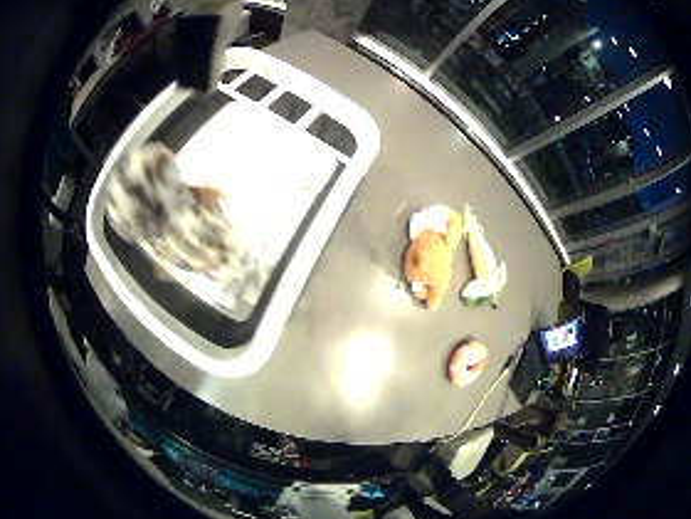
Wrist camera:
What's the camera's distance to pixel <428, 265>? Roughly is fine.
29 cm
Is pixel <526, 132> set back farther from the camera than pixel <309, 357>? Write 1 for yes and 0 for no.
1
Give the depth of pixel <526, 270> relative to the camera. Roughly is fine.
54 cm
Of pixel <534, 213> and pixel <502, 134>, which one is farther from the camera?
pixel <534, 213>
How far apart are pixel <534, 213> and pixel <309, 357> in real space, point to point? Roughly is fine.
277 cm
